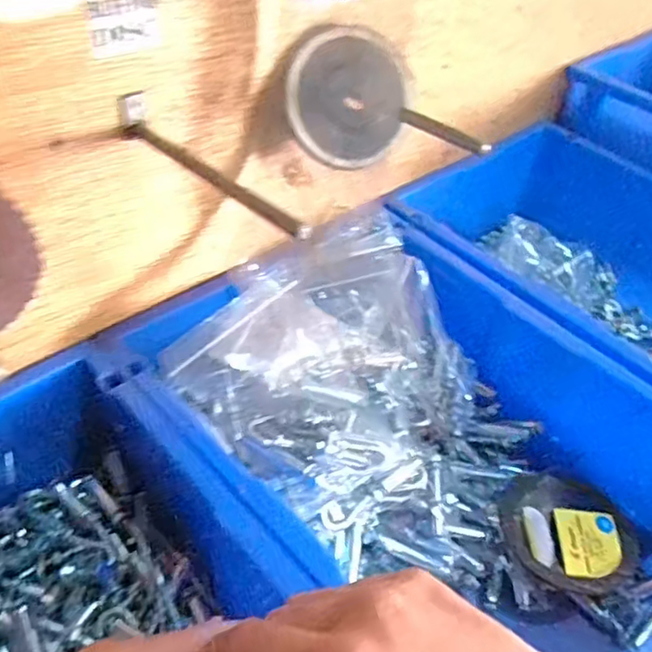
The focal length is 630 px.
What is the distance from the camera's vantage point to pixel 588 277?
2.420ft

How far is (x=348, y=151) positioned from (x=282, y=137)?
0.048 m

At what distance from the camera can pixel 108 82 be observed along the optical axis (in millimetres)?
357

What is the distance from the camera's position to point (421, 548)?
484mm

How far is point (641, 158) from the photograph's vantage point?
69.5 cm

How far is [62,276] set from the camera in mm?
420

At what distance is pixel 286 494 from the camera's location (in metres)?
0.427

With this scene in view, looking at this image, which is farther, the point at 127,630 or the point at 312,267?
the point at 312,267

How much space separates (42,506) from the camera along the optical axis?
471 mm

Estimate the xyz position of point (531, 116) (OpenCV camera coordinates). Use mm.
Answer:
(240, -244, 732)

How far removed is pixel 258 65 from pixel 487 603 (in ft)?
1.440

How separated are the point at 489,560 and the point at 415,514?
80 millimetres

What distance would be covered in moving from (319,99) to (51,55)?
0.581 feet

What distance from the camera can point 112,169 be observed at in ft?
1.302

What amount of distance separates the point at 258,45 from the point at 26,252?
211mm

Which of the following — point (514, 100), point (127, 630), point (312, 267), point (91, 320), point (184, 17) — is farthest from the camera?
point (514, 100)

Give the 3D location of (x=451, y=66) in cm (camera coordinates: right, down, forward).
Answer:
(11.5, -23.7, 57.4)

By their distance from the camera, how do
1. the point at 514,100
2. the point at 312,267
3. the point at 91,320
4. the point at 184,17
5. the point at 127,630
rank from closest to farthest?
the point at 184,17
the point at 127,630
the point at 91,320
the point at 312,267
the point at 514,100

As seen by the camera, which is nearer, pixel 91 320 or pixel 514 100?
pixel 91 320

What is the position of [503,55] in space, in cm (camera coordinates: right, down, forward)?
(17.4, -26.6, 61.8)

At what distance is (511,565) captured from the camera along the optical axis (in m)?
0.505

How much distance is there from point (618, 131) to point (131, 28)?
56.6cm

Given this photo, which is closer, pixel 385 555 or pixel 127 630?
pixel 127 630
